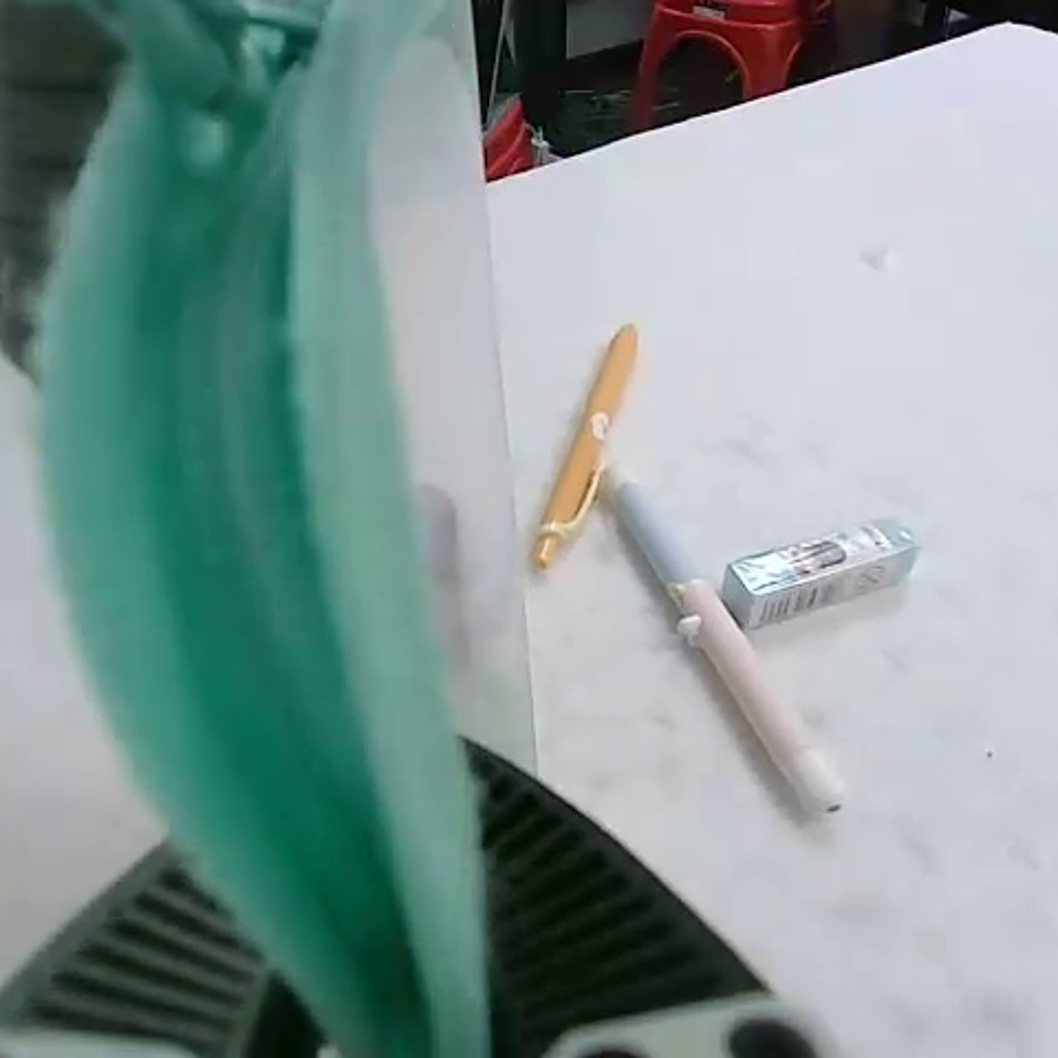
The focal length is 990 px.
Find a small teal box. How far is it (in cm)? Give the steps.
Pixel: (816, 569)
Edge pixels: (724, 600), (916, 542)
Size in pixels = √((916 − 724)² + (600 − 542)²) = 201 px
Real size ≈ 6.1 cm
Distance = focal length × real size / size in pixels = 990 × 6.1 / 201 = 30.0 cm
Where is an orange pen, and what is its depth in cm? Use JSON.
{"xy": [589, 441], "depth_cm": 36.3}
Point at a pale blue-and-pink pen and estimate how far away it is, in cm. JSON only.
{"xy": [728, 655], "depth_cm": 29.1}
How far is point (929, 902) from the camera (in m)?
0.242
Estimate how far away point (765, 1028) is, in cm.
7.7
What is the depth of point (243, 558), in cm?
9.1
